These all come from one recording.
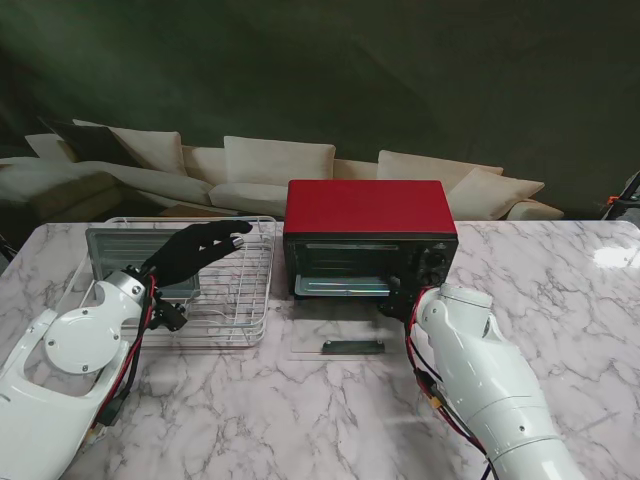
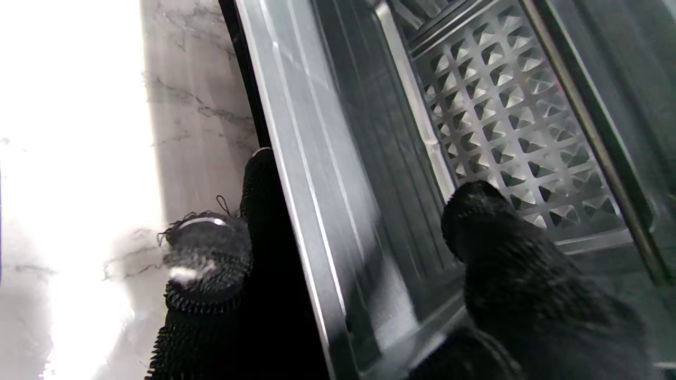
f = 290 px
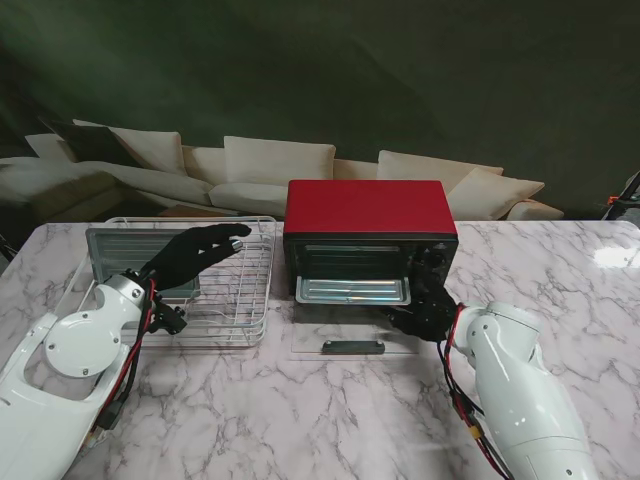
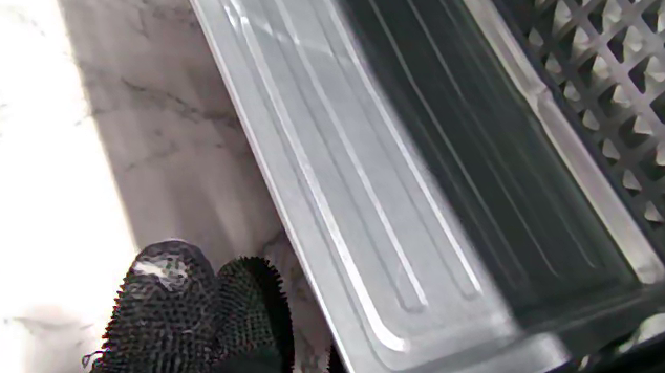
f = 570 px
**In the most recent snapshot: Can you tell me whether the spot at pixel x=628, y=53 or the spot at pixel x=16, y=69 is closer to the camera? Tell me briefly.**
The spot at pixel x=16, y=69, by the look of it.

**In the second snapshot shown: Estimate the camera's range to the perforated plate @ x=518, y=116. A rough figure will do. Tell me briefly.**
It's roughly 234 millimetres from the lens.

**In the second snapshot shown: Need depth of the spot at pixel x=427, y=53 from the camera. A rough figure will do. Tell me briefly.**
It's roughly 280 millimetres from the lens.

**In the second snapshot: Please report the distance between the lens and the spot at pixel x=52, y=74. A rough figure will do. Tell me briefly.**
I'd estimate 123 millimetres.

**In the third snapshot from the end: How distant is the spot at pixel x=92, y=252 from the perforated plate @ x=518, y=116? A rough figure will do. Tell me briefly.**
Roughly 288 millimetres.

